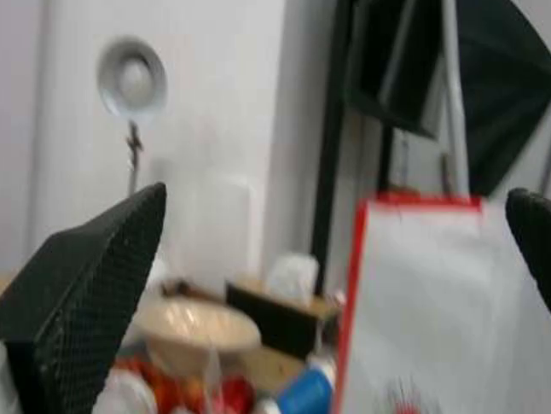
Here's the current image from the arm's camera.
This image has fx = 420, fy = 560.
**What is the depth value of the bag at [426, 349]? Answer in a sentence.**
The depth at the bag at [426, 349] is 22.8 centimetres.

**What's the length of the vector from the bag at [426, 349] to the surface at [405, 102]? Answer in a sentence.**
In the real scene, the bag at [426, 349] and the surface at [405, 102] are separated by 102.8 centimetres, point to point.

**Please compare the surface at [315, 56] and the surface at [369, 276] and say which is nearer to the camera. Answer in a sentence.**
Between the surface at [369, 276] and the surface at [315, 56], the nearer to the camera turns out to be the surface at [369, 276].

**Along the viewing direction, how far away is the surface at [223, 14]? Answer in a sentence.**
The camera sees the surface at [223, 14] at a depth of 97.1 centimetres.

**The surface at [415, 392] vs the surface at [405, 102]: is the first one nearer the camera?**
yes

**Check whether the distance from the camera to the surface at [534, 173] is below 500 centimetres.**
yes

